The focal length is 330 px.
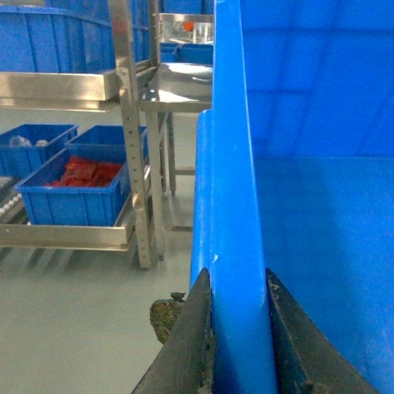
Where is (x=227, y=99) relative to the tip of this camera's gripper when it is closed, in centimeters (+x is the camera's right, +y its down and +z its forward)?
(0.1, -6.4, 3.7)

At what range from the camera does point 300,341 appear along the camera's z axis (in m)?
0.070

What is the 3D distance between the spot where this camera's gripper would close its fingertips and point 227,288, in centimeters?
1.4

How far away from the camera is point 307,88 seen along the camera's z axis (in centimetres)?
26.0

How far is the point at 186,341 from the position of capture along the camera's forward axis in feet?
0.230

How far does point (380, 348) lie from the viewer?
0.222m

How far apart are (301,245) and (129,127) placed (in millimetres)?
950

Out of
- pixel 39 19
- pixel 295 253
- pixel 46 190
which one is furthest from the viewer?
pixel 46 190

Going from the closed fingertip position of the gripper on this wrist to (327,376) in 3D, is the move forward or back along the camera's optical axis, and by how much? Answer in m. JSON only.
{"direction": "back", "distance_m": 0.037}

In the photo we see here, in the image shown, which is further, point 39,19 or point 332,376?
point 39,19

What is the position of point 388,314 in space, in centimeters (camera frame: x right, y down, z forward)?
(14.0, 8.7, 23.7)

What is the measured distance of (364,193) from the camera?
29.7 cm

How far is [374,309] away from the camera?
9.43 inches

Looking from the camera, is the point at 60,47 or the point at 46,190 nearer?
the point at 60,47

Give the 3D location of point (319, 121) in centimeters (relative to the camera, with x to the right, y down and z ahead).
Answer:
(10.7, -6.7, 29.1)

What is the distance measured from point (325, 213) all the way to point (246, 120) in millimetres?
190

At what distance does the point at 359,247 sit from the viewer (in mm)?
270

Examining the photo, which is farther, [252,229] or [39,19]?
[39,19]

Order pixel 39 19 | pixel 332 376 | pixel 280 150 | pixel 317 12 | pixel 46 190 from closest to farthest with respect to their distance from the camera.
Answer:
pixel 332 376 → pixel 317 12 → pixel 280 150 → pixel 39 19 → pixel 46 190

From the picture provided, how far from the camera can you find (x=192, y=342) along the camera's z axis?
0.070m

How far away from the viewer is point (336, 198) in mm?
294

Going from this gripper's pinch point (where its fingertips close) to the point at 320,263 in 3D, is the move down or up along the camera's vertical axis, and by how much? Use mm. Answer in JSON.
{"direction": "down", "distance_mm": 29}

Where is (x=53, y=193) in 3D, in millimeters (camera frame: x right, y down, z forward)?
(-499, -13, 1181)

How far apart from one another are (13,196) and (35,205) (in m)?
0.372

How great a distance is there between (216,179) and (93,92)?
3.061 feet

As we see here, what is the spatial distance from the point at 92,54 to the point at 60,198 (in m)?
0.496

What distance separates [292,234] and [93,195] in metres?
1.001
